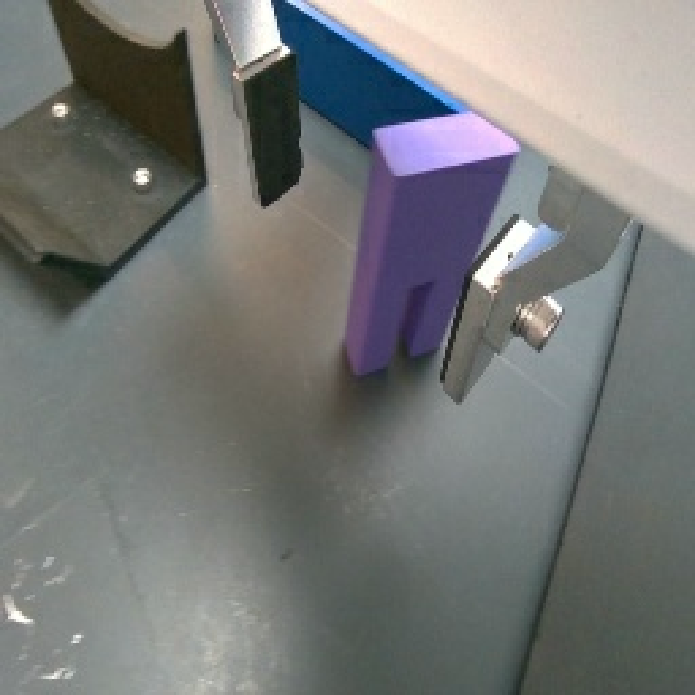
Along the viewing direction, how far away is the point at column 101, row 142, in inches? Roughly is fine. 11
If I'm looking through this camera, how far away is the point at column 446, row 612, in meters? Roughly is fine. 0.18
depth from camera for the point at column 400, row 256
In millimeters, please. 170
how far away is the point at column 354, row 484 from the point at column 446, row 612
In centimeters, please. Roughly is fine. 6
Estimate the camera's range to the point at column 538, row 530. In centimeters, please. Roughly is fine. 20
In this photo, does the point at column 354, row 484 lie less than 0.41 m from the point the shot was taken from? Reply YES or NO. YES.
